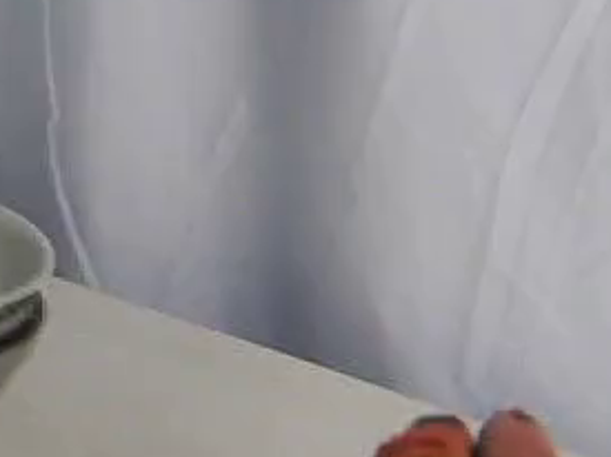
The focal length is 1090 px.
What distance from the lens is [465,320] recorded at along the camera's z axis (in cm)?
75.8

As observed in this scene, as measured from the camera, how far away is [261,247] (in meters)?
0.765

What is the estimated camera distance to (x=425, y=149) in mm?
721

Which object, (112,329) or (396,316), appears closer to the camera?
(112,329)

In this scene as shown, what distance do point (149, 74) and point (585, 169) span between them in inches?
11.58

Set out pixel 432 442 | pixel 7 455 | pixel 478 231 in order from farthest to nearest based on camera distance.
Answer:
pixel 478 231 > pixel 7 455 > pixel 432 442

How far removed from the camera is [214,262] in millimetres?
773

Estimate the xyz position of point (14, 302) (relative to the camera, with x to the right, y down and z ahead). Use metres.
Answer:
(-0.118, 0.030, 0.474)

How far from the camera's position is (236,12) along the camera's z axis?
714mm

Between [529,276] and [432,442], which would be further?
[529,276]

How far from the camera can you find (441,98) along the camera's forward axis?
70.9cm

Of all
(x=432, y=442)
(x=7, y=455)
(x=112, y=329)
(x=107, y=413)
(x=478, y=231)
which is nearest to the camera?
(x=432, y=442)

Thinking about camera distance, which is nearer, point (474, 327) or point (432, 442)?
point (432, 442)

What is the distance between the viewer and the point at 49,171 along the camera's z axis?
29.89 inches

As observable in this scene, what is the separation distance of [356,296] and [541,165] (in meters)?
0.157

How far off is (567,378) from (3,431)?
39.7 cm

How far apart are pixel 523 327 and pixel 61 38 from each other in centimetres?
36.3

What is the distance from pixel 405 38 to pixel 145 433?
0.294 meters

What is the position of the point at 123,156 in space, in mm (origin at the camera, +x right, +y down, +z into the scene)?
(-119, -48, 752)

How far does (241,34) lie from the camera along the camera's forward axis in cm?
71.8

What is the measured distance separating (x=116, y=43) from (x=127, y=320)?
0.179m

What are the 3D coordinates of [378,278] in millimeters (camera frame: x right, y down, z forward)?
(50, 35, 755)

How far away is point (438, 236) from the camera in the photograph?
74.0 cm
